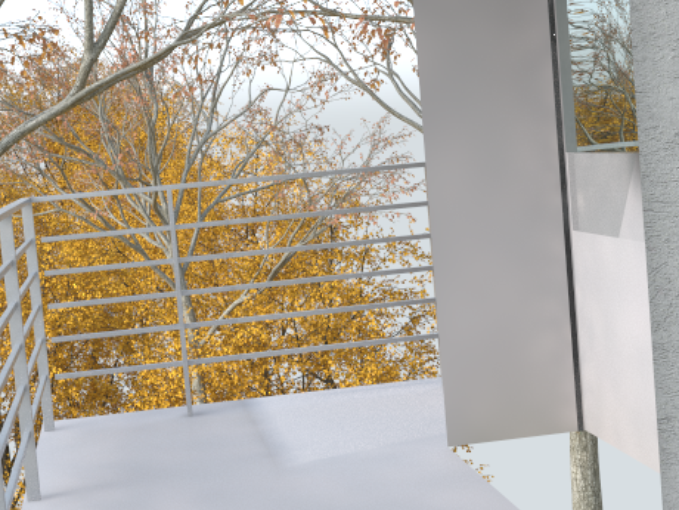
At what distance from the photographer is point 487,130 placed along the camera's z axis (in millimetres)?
4429

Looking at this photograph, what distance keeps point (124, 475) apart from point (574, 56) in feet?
6.75

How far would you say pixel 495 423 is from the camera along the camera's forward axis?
178 inches

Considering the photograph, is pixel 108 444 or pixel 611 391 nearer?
pixel 611 391

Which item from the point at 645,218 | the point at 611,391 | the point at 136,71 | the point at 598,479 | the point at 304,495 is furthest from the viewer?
the point at 598,479

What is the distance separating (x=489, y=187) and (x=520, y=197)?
11 cm

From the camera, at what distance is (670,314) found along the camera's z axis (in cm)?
266

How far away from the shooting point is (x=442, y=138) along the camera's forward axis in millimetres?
4403

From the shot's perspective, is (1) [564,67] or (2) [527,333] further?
(2) [527,333]

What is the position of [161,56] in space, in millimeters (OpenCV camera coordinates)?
(-2293, -2549, 16778)

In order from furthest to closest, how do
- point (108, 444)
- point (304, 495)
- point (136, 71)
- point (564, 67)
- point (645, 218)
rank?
point (136, 71), point (108, 444), point (304, 495), point (564, 67), point (645, 218)

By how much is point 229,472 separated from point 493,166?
1360 millimetres

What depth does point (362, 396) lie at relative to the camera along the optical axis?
17.9 feet

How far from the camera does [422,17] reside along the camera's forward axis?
4.36 meters

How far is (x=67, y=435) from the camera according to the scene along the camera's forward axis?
16.9 ft

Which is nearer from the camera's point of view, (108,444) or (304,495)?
(304,495)

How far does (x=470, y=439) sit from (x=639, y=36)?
2178mm

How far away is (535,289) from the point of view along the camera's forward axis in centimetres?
450

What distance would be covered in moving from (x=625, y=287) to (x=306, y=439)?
52.8 inches

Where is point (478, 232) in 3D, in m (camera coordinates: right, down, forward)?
(0.47, -0.08, 4.45)

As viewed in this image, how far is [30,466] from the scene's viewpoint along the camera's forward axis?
165 inches

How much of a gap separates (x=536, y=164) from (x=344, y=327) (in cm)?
4259

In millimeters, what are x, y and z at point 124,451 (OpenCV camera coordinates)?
(-791, 722, 4804)
